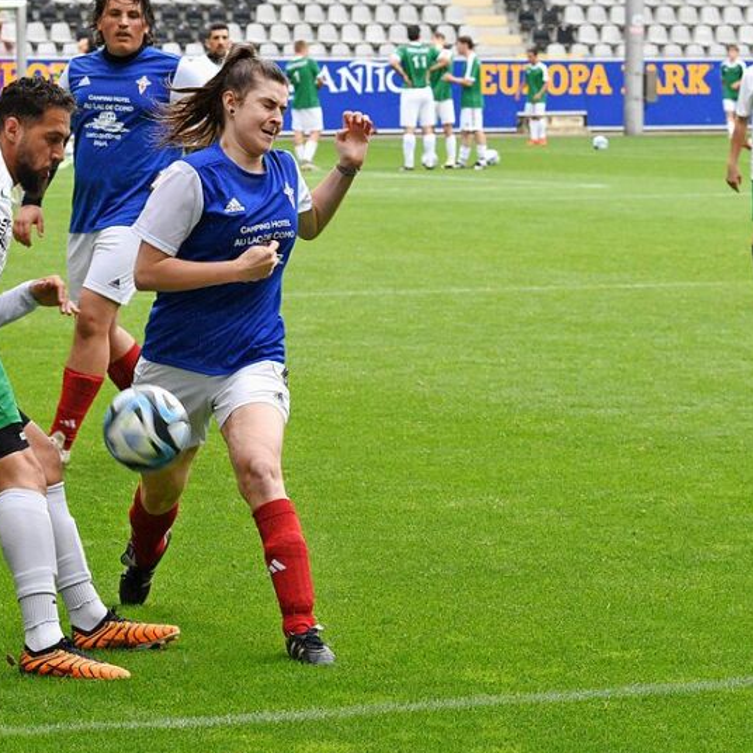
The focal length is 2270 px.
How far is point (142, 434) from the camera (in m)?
6.434
